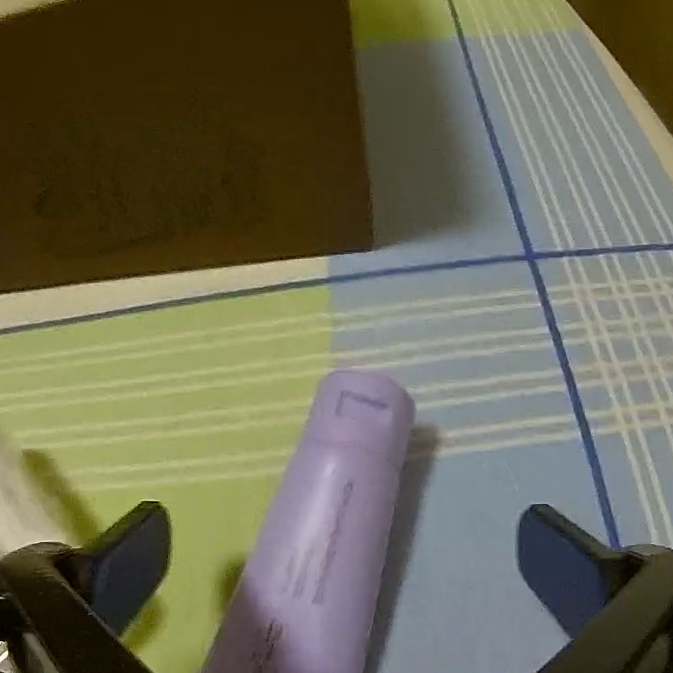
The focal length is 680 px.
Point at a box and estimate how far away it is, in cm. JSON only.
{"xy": [105, 76], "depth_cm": 19.0}
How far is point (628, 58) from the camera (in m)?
0.67
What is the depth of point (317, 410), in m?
0.19
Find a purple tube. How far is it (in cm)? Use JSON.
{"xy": [291, 638], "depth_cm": 15.7}
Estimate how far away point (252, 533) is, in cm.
19.5
